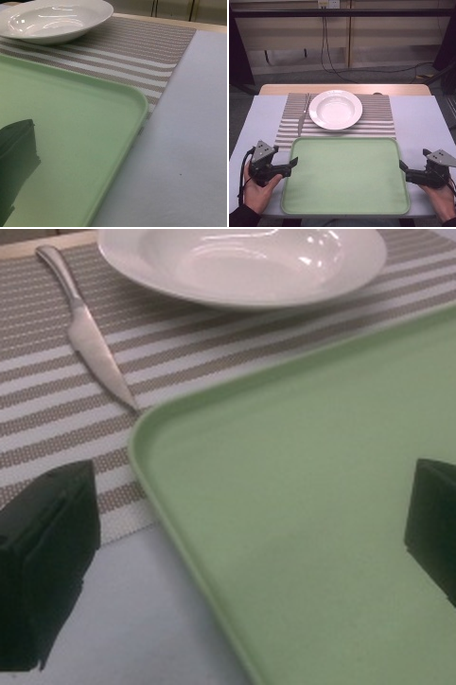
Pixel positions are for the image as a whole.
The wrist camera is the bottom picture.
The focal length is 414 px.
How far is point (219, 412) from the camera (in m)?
0.222
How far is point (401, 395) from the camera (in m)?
0.238
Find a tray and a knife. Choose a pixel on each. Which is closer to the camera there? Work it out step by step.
Tray: at (380, 419), depth ≈ 22.3 cm
Knife: at (90, 338), depth ≈ 26.8 cm
Comparison: 22.3 < 26.8
Closer to the camera: tray
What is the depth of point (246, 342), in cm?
27.1
